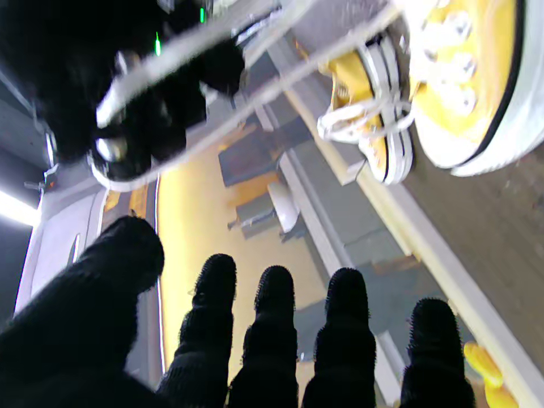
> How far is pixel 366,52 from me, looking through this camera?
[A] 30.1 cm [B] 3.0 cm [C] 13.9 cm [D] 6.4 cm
A
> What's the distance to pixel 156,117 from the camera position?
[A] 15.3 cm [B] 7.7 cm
A
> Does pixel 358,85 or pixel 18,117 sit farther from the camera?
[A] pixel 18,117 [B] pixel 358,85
A
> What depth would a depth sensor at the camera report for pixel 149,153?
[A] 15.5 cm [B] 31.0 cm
A
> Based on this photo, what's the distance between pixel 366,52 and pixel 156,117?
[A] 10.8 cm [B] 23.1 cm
B
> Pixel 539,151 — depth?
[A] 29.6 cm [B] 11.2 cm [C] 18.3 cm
C
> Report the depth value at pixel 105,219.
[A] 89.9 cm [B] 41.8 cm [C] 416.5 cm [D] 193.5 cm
A
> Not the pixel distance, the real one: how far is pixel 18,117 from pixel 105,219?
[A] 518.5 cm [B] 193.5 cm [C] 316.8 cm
C
